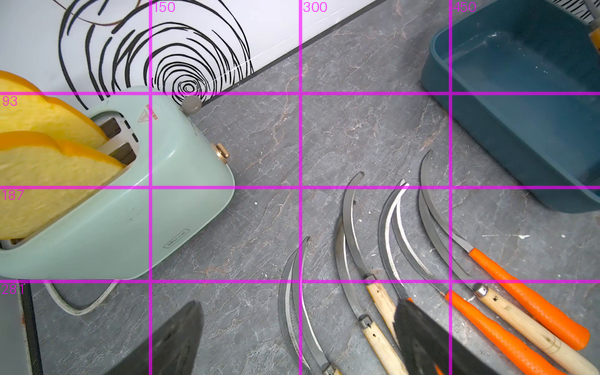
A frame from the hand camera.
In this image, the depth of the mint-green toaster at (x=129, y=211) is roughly twenty-two centimetres.
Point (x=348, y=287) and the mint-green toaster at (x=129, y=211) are twenty-eight centimetres apart.
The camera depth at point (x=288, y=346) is twenty-nine centimetres.
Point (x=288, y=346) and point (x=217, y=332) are ten centimetres apart.
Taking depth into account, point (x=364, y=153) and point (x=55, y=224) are forty centimetres apart.
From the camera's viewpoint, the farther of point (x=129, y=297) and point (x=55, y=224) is point (x=129, y=297).
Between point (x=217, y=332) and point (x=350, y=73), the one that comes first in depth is point (x=217, y=332).
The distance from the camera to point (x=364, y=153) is thirty-eight centimetres.
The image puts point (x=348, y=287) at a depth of thirty centimetres.
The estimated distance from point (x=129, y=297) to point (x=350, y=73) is fifty-five centimetres.
